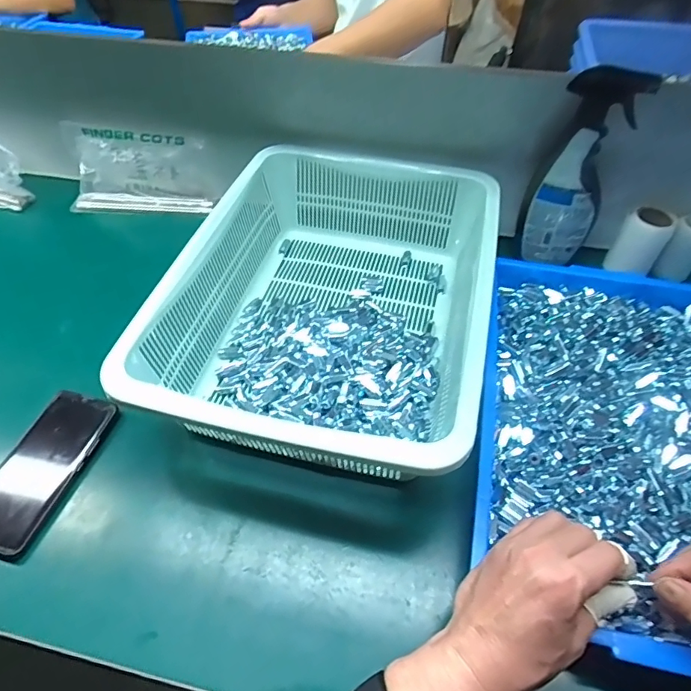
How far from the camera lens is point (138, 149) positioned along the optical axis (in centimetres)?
71.4

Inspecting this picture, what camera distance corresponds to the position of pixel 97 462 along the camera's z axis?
49.4 centimetres

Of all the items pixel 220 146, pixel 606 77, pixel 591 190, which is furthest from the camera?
pixel 220 146

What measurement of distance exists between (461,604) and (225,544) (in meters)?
0.214

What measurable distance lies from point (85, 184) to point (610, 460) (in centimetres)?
80.6

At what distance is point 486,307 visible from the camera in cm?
47.2

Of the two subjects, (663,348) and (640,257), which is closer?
(663,348)

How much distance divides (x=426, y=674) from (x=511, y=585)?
0.079m

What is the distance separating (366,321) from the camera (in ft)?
1.945

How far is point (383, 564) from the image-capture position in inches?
17.20

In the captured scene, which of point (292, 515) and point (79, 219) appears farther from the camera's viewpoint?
point (79, 219)

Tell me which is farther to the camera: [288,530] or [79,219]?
[79,219]

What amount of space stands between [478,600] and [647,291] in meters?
0.452

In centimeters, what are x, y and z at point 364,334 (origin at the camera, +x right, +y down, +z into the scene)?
(2.2, -1.2, 55.6)

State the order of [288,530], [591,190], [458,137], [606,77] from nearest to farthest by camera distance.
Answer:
[288,530] < [606,77] < [591,190] < [458,137]

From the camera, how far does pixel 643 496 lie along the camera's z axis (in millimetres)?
443

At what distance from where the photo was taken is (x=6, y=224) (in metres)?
0.826

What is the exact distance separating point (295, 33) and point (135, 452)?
3.538 ft

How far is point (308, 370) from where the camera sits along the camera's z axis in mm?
515

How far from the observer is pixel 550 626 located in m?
0.309

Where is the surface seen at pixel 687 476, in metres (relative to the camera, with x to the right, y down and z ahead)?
(0.320, 0.123, 0.461)

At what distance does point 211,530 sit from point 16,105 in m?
0.861

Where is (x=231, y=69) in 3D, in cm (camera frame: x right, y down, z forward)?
(-18.0, -43.4, 77.5)
